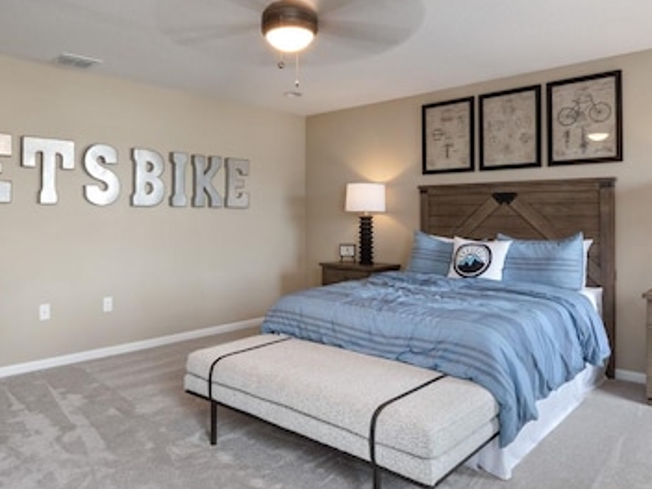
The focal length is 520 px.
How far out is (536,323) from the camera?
2.78 m

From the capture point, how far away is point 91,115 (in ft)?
13.9

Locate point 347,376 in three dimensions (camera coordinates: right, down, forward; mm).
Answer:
(91, 597, 2416)

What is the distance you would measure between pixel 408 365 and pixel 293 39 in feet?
5.67

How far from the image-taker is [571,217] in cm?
413

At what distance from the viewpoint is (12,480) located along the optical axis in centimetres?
236

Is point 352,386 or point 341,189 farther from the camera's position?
point 341,189

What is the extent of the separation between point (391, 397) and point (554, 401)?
1336 millimetres

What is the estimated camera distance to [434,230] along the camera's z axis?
489 cm

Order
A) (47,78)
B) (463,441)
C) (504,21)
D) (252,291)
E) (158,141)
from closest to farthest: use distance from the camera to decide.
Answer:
(463,441) < (504,21) < (47,78) < (158,141) < (252,291)

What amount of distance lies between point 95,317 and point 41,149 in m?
1.46

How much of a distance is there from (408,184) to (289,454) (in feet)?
10.4

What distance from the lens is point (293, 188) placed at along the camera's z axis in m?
6.02

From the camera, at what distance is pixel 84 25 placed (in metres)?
3.15

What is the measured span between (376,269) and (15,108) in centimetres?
329

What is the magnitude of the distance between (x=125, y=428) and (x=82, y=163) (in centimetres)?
232

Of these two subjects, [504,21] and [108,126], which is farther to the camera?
[108,126]

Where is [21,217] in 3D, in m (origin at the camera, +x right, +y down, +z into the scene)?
(-2.36, -0.22, 3.92)

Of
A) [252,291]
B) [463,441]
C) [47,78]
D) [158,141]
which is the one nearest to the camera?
[463,441]

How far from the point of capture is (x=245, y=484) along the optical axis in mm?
2372

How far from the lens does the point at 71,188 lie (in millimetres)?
4173

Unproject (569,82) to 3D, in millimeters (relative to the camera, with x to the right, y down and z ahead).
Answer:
(1902, -1283, 4087)

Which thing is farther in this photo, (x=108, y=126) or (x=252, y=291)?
(x=252, y=291)
